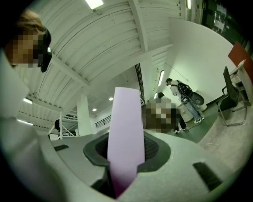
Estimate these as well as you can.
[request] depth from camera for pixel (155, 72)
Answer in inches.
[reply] Looks like 102.8 in.
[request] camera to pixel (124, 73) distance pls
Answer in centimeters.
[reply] Pixel (124, 73) sits about 567.9 cm away.
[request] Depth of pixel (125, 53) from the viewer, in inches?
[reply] Somewhere near 56.6 in.
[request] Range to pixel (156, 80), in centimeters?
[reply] 320.1 cm.
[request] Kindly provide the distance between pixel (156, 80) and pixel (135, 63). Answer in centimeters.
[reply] They're about 217.4 cm apart.
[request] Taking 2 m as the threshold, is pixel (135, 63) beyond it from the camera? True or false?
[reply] False
